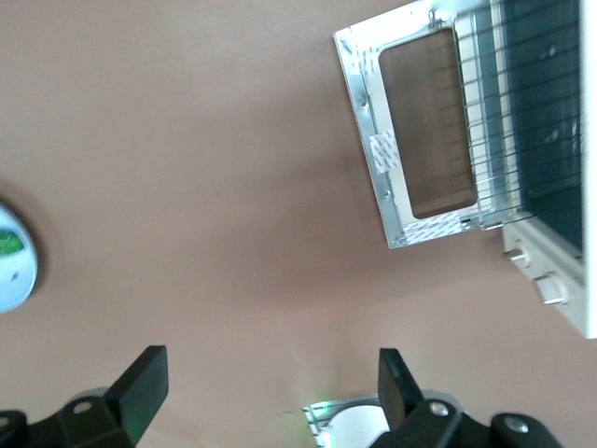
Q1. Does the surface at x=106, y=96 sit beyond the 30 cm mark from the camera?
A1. yep

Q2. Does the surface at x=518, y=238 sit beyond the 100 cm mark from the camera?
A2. nope

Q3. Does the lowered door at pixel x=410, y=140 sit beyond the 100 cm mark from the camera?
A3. nope

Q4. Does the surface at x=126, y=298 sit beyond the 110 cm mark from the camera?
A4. nope

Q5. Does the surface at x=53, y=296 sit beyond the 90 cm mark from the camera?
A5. nope

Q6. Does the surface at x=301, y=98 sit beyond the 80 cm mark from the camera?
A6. nope

